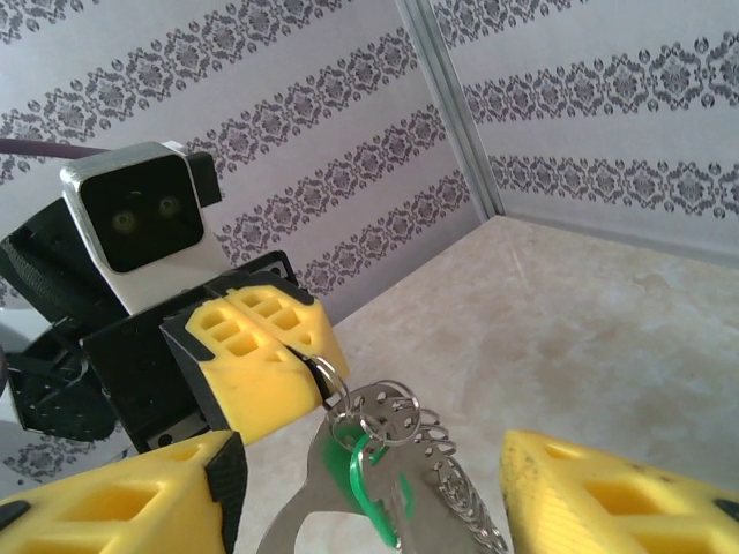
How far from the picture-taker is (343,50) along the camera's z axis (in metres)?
0.732

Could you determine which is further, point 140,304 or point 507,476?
point 140,304

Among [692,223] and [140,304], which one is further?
[692,223]

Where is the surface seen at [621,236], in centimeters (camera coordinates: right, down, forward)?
(36.8, -6.7, 66.0)

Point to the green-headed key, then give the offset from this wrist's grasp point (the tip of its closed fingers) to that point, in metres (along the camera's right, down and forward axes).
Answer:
(367, 491), offset (-0.001, 0.028, 0.043)

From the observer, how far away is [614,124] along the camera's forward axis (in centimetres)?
57.1

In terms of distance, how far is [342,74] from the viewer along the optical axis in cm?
74.2

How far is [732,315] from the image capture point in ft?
1.469

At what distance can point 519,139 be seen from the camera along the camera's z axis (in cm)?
74.3

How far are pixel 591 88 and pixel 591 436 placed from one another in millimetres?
425

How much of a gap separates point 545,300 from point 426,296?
20.2 cm

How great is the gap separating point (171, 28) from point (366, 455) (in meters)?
0.700

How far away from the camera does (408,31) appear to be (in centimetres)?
76.2

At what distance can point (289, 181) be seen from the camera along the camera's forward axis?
2.480ft

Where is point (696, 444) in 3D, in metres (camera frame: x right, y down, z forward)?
(0.265, 0.132, 0.364)

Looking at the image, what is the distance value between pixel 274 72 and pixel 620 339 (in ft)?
2.001

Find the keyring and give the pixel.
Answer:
(390, 418)

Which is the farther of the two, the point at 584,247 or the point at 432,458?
the point at 584,247

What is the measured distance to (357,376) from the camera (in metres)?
0.645
